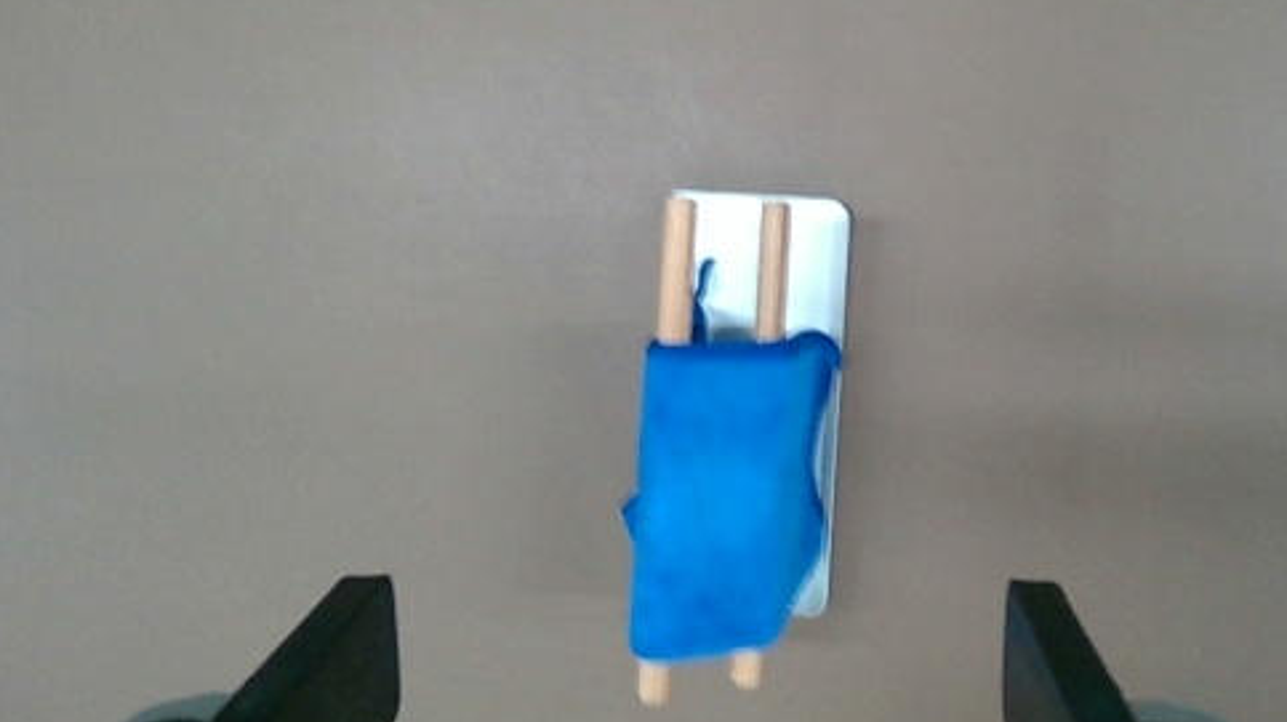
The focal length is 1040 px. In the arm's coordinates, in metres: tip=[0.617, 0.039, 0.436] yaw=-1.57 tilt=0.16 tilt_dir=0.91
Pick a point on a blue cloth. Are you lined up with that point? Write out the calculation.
Blue cloth: at (723, 515)
Spot straight below the gripper: (843, 369)
Error right in the image ≈ -0.052 m
Error up in the image ≈ -0.058 m
Image right, in the arm's axes = (cos(yaw), sin(yaw)) = (cos(-1.57), sin(-1.57)) = (0.001, -1.000)
Image up, in the arm's axes = (-sin(yaw), cos(yaw)) = (1.000, 0.001)
Move = error right × image right + error up × image up = -0.052 × (0.001, -1.000) + (-0.058) × (1.000, 0.001) = (-0.058, 0.052) m
New position = tip + move = (0.617, 0.039) + (-0.058, 0.052) = (0.559, 0.091) m
Distance to move = √((-0.058)² + 0.052²) = 0.078 m
Lined up (within 0.02 m)? 0.078 ≥ 0.02, so no
